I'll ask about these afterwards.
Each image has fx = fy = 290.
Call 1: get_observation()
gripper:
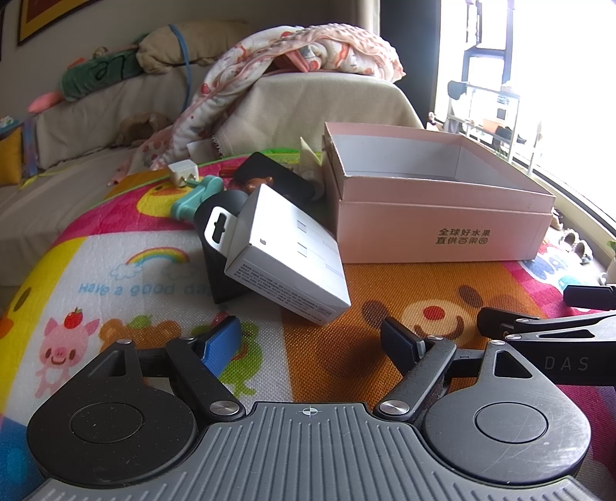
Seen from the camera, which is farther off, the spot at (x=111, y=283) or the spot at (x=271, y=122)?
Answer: Probably the spot at (x=271, y=122).
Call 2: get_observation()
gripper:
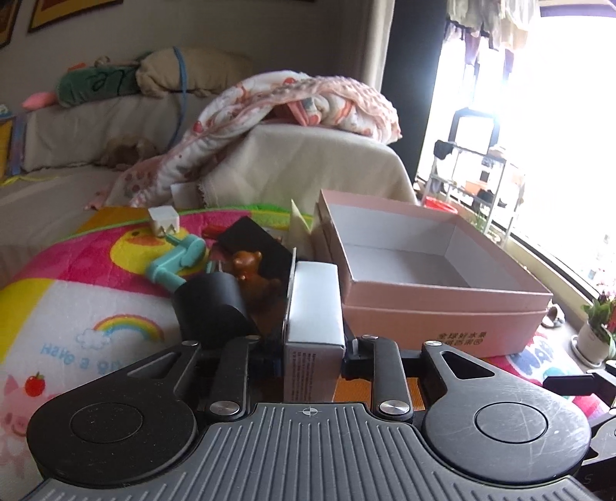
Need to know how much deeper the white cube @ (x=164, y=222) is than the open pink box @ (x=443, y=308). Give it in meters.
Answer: The white cube @ (x=164, y=222) sits 0.129 meters further back.
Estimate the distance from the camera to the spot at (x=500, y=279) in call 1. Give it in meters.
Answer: 0.197 meters or so.
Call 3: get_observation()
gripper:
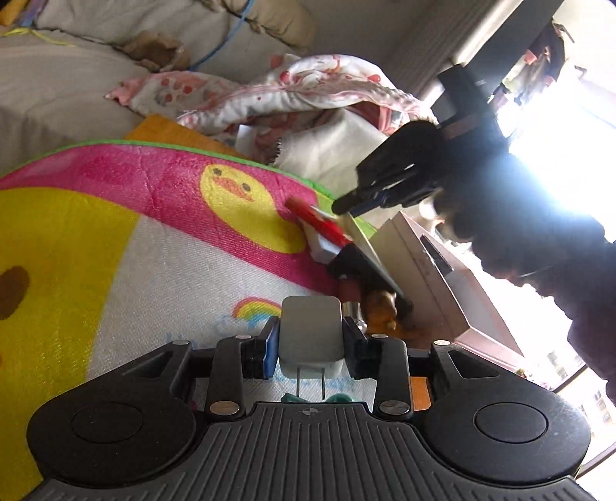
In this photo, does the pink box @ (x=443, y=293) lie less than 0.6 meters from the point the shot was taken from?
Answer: Yes.
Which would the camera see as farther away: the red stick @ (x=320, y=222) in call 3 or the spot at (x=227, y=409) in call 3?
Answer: It's the red stick @ (x=320, y=222) in call 3.
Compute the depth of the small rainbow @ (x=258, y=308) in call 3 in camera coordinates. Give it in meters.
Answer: Roughly 0.175 meters from the viewpoint.
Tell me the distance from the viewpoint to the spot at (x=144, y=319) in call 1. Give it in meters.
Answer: 0.159 meters or so.
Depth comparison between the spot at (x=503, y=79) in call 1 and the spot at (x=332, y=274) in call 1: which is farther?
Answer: It's the spot at (x=503, y=79) in call 1.
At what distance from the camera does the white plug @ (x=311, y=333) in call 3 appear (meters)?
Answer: Around 0.123 meters.
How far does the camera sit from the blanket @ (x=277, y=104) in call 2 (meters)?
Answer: About 0.412 meters from the camera.
